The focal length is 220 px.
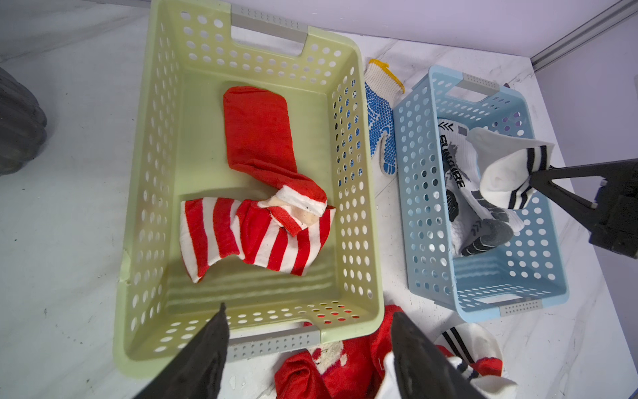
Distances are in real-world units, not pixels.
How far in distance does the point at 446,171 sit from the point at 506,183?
88mm

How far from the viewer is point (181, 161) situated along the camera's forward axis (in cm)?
25.0

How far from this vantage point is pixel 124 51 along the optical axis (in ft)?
0.821

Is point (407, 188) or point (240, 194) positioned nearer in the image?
point (240, 194)

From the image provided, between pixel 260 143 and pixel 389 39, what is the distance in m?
0.314

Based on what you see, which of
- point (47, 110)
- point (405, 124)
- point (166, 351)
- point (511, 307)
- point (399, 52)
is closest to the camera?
point (166, 351)

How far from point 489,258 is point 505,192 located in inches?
6.29

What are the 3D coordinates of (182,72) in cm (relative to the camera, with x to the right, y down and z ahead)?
(-16.3, -14.2, 26.2)

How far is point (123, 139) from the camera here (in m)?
0.235

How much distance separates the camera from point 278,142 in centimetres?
28.6

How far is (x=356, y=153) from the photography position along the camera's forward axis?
10.23 inches

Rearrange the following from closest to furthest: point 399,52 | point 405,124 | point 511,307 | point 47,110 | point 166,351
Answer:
1. point 166,351
2. point 47,110
3. point 511,307
4. point 405,124
5. point 399,52

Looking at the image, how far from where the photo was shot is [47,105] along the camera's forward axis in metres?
0.217

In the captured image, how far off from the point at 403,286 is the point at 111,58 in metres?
0.448

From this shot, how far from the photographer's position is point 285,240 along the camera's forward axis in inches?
10.03

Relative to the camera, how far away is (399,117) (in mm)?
351

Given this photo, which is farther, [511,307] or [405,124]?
[405,124]

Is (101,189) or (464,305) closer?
(101,189)

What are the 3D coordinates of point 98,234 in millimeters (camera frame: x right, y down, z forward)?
(-216, 32, 215)

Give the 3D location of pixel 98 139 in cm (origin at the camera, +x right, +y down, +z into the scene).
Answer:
(-23.0, -5.9, 22.7)

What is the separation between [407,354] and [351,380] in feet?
0.689

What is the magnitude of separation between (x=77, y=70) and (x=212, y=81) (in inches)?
5.25

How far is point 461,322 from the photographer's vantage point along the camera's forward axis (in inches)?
13.79
